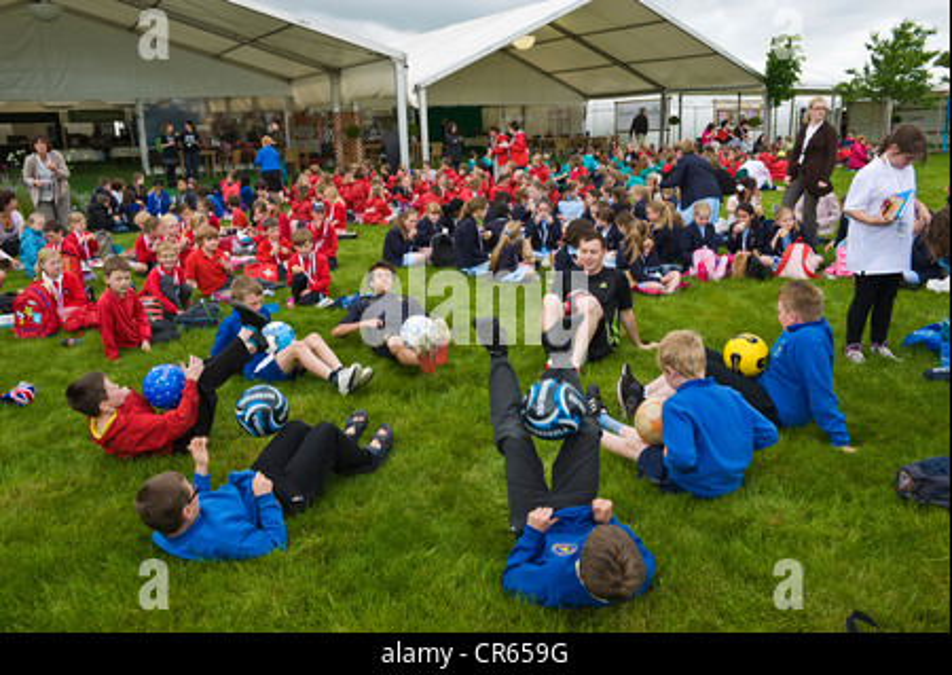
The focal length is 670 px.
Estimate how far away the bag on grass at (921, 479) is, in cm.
371.5
